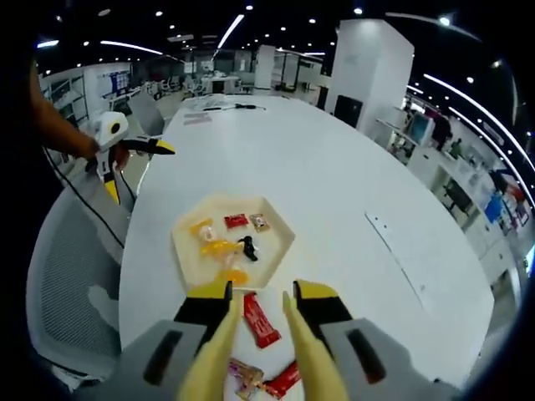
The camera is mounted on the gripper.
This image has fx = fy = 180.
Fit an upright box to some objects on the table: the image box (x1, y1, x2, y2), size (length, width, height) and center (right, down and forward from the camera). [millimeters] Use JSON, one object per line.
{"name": "red candy bar", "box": [244, 292, 281, 348], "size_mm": [84, 32, 15], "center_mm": [-15, 174, 209]}
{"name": "red candy bar", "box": [224, 214, 248, 230], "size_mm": [43, 21, 19], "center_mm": [-61, 45, 339]}

